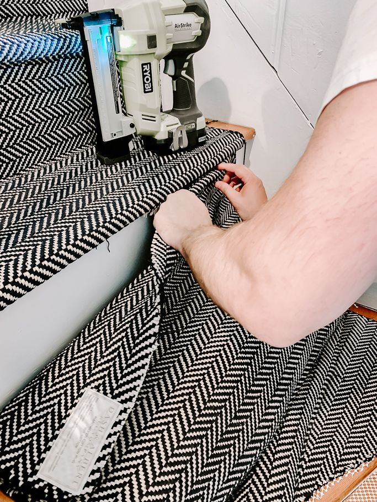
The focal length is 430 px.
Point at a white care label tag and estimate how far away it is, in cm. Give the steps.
Pixel: (80, 442)
Endpoints: (56, 486), (104, 395)
Size in the image = sqrt((104 - 56)^2 + (486 - 395)^2) = 103 px
Real size: about 11.3 cm
Distance from the camera = focal length * real size / size in the image = 430 * 11.3 / 103 = 47.2 cm
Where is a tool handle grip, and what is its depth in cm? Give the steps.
Pixel: (184, 87)
Endpoints: (182, 56), (187, 117)
Size in the image = sqrt((187 - 182)^2 + (117 - 56)^2) = 61 px
Real size: about 10.1 cm
Distance from the camera = focal length * real size / size in the image = 430 * 10.1 / 61 = 71.2 cm
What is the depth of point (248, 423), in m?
0.538
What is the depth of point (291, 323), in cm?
40.2
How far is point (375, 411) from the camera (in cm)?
61.3
